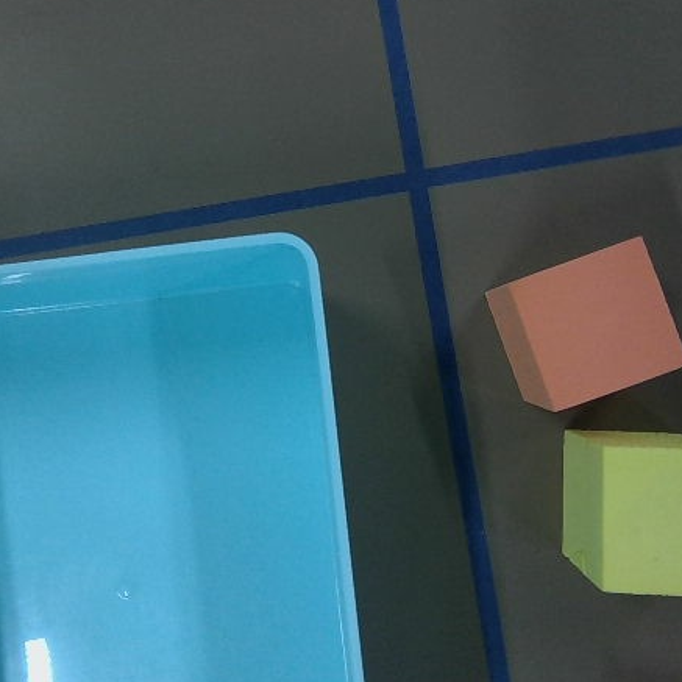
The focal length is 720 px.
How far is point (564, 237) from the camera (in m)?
0.378
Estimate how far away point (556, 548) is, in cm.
37.7
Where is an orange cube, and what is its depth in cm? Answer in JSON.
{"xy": [587, 328], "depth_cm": 32.3}
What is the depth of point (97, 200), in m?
0.389
